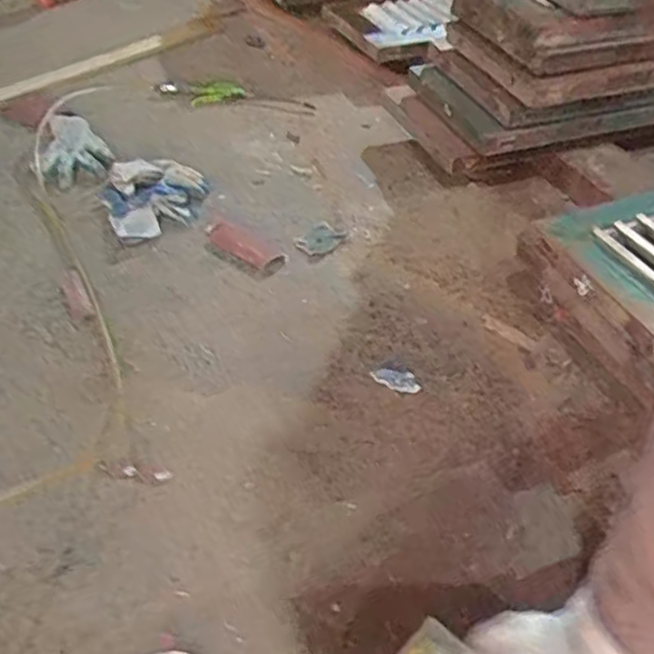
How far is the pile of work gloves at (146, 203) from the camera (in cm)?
108.9
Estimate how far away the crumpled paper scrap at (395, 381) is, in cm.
87.2
